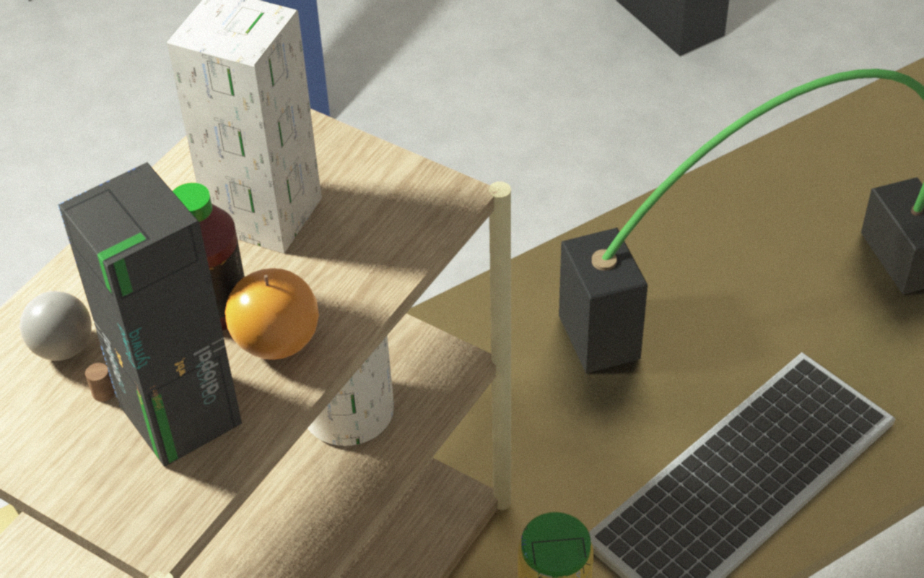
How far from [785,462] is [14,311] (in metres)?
0.841

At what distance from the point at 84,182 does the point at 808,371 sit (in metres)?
1.792

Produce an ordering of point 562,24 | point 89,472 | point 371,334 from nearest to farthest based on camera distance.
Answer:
point 89,472, point 371,334, point 562,24

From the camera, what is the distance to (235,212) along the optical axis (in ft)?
4.158

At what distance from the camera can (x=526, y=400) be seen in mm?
1765

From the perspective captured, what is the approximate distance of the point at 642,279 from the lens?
1.706 m

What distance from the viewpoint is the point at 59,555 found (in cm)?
135.9

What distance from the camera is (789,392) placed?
1742 mm

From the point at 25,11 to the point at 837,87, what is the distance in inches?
69.67

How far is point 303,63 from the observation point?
1211mm

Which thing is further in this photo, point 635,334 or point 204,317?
point 635,334

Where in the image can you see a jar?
(555,548)

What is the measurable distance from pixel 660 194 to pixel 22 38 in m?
2.131

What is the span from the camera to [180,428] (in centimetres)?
112.6

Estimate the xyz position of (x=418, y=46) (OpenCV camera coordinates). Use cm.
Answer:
(-9.4, -51.9, 336.6)

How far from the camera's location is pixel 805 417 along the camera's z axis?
1718 mm

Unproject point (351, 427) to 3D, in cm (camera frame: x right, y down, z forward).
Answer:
(-9.9, 12.3, 140.3)
